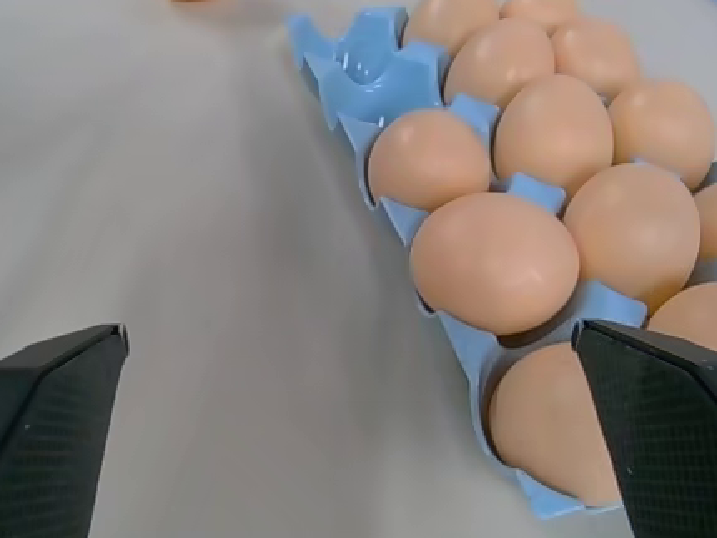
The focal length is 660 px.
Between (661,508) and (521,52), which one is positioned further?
(521,52)

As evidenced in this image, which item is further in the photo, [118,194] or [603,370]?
[118,194]

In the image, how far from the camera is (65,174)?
243 mm

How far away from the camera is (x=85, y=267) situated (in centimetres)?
21.3

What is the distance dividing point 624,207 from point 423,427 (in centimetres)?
8.7

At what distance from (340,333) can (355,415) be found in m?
0.03

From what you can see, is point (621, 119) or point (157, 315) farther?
point (621, 119)

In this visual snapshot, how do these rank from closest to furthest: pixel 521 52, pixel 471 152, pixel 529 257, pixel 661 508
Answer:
pixel 661 508 < pixel 529 257 < pixel 471 152 < pixel 521 52

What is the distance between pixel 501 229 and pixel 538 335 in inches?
1.21

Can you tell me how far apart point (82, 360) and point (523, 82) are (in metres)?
0.21

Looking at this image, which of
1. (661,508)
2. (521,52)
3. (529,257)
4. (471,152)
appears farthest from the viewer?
(521,52)

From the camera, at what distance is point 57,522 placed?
0.07 meters

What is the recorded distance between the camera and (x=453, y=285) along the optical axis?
17.9 centimetres

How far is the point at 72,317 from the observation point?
199 mm

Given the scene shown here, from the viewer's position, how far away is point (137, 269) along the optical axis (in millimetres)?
216

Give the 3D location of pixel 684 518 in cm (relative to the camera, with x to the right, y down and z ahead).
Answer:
(3.7, 2.9, 7.6)

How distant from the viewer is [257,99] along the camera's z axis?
29.5cm

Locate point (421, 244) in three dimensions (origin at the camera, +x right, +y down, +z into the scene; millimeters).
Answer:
(18, -7, 186)

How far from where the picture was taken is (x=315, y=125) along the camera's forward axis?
11.30 inches

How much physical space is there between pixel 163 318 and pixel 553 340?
0.379 feet

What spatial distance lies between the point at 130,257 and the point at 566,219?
141 mm

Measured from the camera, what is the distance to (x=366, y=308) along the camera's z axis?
8.52 inches

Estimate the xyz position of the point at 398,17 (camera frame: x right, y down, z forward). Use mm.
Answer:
(18, -114, 303)
